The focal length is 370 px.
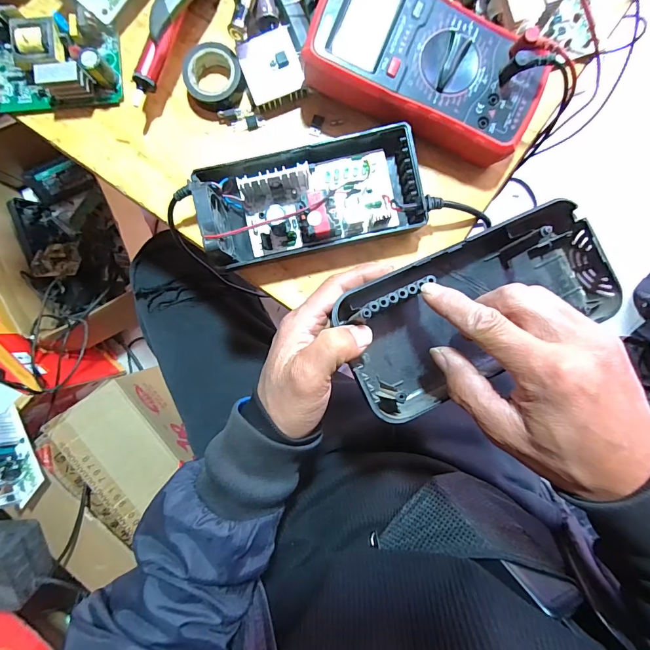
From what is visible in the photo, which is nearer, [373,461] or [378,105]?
[378,105]

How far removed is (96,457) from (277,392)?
0.47 m

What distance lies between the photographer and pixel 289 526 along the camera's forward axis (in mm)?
363

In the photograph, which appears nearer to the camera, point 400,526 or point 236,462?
point 236,462

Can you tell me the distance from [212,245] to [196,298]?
170 millimetres

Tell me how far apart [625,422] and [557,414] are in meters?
0.04

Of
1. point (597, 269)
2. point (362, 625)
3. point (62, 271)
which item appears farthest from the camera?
point (62, 271)

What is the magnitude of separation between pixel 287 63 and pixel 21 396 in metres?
0.65

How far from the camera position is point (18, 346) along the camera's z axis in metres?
0.67

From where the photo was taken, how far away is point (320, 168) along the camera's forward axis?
0.32 m

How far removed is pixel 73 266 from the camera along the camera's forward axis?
2.576 ft

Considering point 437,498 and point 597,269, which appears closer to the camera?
point 597,269

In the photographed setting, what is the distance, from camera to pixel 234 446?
0.859ft

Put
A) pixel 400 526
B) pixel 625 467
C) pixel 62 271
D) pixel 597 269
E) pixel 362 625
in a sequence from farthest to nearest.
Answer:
pixel 62 271 > pixel 400 526 > pixel 597 269 > pixel 362 625 > pixel 625 467

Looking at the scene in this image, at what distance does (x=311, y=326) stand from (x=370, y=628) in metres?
0.20

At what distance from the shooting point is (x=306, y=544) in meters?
0.35

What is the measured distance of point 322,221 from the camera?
0.929 feet

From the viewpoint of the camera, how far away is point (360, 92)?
284mm

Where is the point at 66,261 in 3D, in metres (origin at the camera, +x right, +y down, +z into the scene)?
(-0.550, -0.135, 0.784)

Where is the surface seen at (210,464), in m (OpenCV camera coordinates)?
(-0.084, 0.103, 0.270)

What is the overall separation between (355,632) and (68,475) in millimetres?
553

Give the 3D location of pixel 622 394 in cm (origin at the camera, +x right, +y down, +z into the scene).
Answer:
(16.0, 3.8, 19.8)

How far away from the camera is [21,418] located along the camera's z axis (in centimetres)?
60.8
